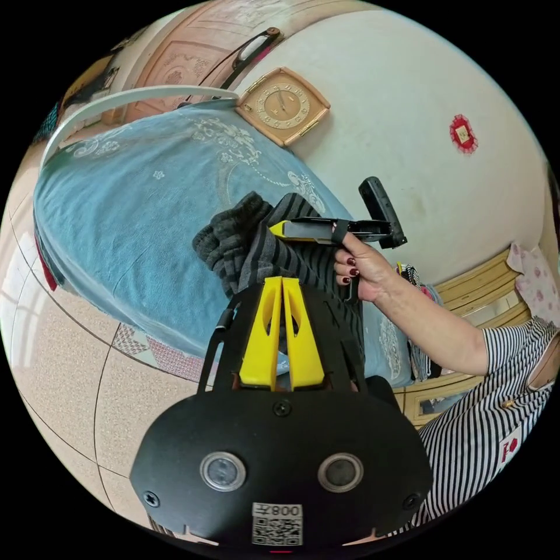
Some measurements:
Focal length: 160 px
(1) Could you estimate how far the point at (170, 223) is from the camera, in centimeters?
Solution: That's 24.9 cm.
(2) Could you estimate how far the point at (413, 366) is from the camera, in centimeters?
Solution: That's 116.6 cm.
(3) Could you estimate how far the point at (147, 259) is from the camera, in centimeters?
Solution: That's 21.0 cm.
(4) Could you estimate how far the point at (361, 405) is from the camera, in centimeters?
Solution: That's 4.6 cm.
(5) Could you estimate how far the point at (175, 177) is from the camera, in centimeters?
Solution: That's 27.6 cm.
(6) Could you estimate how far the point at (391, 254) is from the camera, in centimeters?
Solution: That's 147.9 cm.
